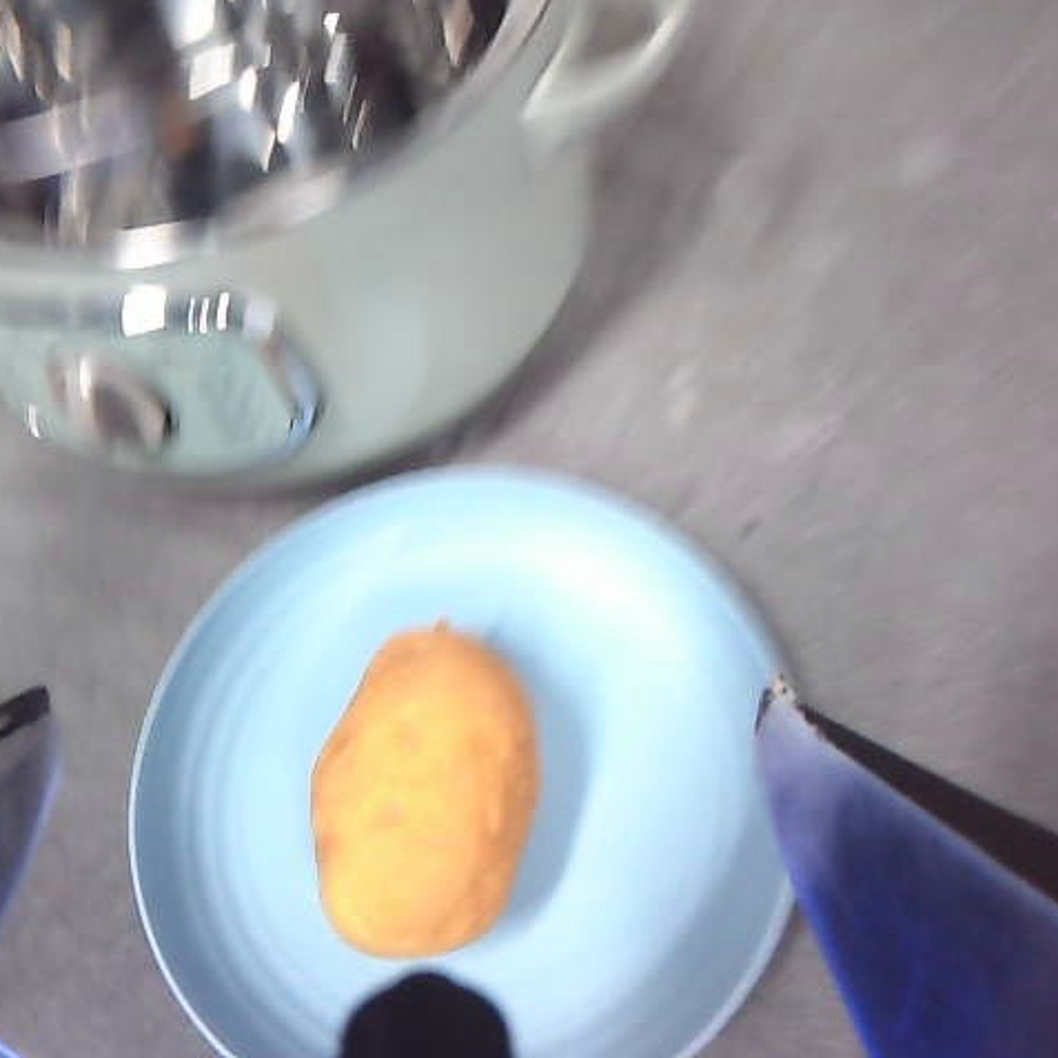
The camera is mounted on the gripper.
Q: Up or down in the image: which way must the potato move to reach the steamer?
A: up
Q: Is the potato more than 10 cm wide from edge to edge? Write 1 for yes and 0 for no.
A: 0
